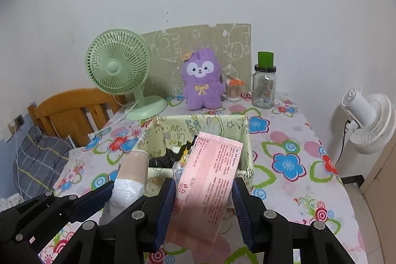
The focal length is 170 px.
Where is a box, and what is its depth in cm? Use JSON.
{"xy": [247, 171], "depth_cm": 21.1}
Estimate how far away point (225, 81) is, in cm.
60.4
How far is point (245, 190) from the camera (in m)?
0.100
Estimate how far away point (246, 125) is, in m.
0.297
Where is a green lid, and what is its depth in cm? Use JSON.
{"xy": [265, 59], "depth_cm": 44.6}
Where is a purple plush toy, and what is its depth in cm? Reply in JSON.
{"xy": [202, 80], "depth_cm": 52.4}
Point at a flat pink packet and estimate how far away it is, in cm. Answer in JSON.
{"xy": [207, 185], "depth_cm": 11.7}
